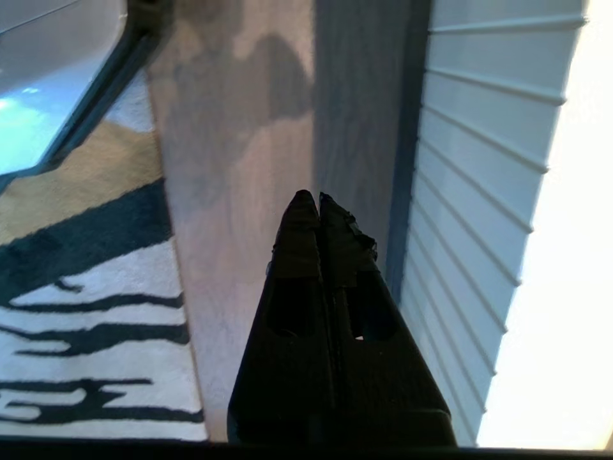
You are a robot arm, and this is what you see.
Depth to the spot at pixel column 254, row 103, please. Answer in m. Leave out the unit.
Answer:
0.521
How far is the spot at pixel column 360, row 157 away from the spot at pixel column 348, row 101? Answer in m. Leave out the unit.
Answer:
0.073
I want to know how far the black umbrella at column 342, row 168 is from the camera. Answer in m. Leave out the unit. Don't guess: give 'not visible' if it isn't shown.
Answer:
not visible
